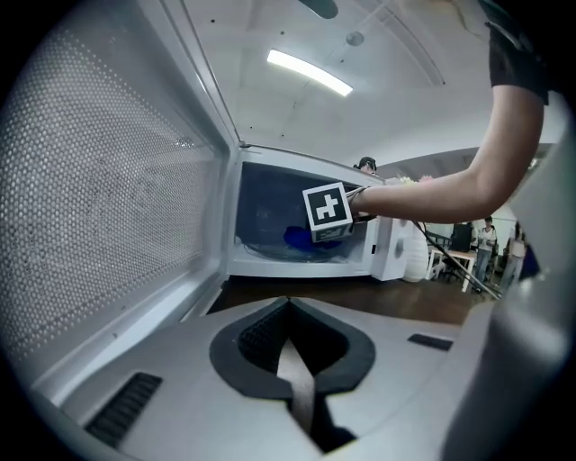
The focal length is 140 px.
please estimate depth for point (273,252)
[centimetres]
31.6 centimetres.
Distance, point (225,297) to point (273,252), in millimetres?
153 millimetres.
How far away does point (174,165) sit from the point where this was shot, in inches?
3.2 inches.
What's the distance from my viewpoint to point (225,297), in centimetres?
18.5 centimetres.
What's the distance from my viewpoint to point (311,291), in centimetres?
24.4 centimetres.
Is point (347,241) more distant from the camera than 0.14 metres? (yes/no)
Yes.
